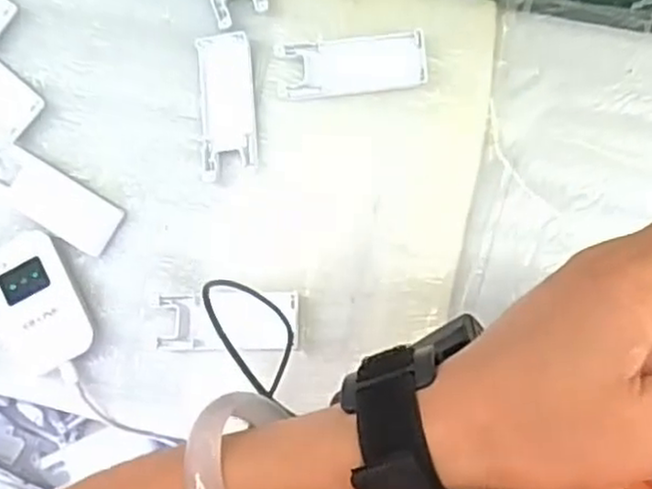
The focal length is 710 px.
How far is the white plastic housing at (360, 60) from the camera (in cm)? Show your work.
Edges: (275, 56), (424, 39)
True span ≈ 10.9 cm
Span in the image = √((424 − 275)² + (56 − 39)²) = 150 px
Distance = focal length × true span / span in the image = 710 × 10.9 / 150 = 51.6 cm
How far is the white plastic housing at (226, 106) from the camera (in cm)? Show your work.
Edges: (207, 36), (216, 181)
True span ≈ 10.7 cm
Span in the image = √((216 − 207)² + (181 − 36)²) = 145 px
Distance = focal length × true span / span in the image = 710 × 10.7 / 145 = 52.4 cm
